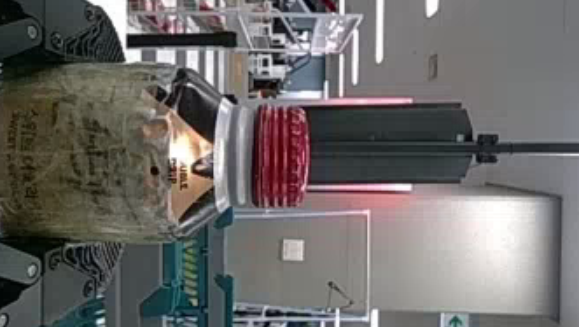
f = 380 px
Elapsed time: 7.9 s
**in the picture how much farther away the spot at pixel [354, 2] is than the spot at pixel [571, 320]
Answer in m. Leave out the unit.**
3.86

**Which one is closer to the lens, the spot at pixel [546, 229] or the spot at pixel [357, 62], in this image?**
spot at pixel [546, 229]

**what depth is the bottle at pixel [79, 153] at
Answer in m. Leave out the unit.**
0.12

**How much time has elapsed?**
The elapsed time is 7.9 s.

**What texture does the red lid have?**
The red lid has raised ridges around it.

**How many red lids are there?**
One

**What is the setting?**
An indoor lab or workshop

